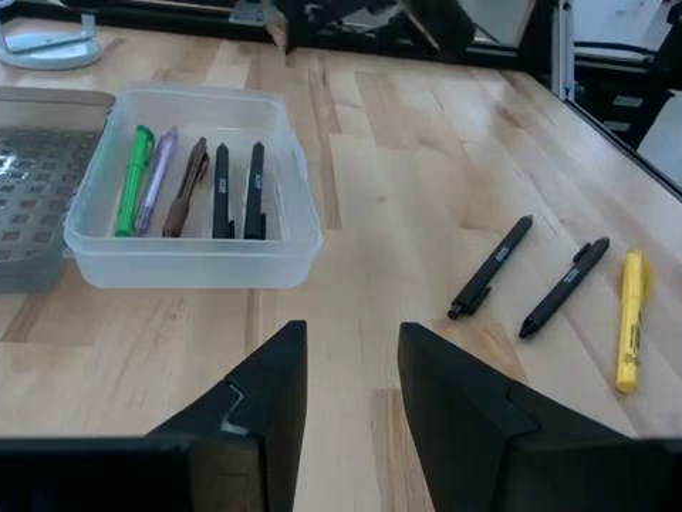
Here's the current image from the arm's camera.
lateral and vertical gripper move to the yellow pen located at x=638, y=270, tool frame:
Right: 21.2 centimeters, down: 5.8 centimeters.
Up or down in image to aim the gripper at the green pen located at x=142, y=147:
Up.
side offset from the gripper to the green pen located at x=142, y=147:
Left: 14.2 centimeters.
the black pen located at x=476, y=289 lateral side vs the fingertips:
Right.
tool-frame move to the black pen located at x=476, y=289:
Right: 9.4 centimeters, down: 6.2 centimeters, forward: 17.2 centimeters.
